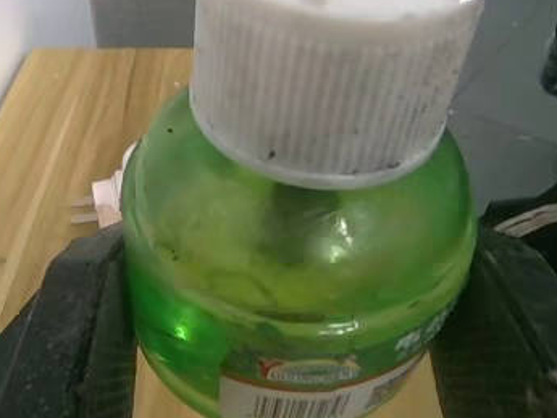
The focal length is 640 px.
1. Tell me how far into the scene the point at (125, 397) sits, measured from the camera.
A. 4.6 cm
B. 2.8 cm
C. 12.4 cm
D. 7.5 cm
D
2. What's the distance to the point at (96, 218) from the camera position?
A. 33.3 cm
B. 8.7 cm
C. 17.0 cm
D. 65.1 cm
A
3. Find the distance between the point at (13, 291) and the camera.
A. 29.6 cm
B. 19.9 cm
A
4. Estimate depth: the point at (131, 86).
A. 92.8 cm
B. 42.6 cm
B
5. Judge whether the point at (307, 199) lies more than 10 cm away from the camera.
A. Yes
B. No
B
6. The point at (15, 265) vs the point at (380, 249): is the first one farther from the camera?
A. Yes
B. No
A
